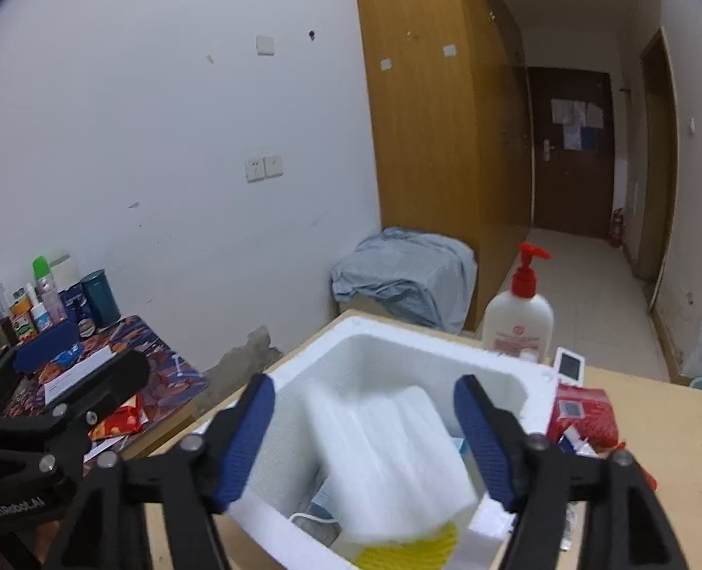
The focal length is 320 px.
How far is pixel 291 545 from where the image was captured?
9.8 centimetres

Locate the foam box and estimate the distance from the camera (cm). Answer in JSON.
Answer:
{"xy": [310, 373], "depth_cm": 21.9}

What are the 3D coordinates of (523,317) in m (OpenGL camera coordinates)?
(0.177, -0.033, -0.293)

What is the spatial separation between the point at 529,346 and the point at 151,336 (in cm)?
72.4

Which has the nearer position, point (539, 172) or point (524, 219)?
point (524, 219)

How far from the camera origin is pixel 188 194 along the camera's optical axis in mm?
916

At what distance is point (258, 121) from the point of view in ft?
3.49

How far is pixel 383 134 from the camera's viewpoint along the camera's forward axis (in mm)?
1582

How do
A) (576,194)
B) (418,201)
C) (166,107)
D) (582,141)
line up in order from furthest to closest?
(576,194) > (582,141) > (418,201) > (166,107)

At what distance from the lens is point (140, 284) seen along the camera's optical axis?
32.77 inches

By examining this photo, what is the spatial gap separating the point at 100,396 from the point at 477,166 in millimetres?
1571

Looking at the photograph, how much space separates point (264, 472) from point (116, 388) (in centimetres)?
14.0

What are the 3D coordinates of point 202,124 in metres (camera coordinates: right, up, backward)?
(-0.504, 0.545, -0.890)

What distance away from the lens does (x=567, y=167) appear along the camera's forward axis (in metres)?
2.90

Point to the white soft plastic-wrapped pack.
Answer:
(389, 455)

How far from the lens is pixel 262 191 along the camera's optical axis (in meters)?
1.15

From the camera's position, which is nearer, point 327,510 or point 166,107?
point 327,510

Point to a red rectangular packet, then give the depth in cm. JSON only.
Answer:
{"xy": [583, 415], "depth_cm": 23.7}

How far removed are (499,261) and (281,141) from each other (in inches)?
63.97

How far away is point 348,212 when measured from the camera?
5.176ft
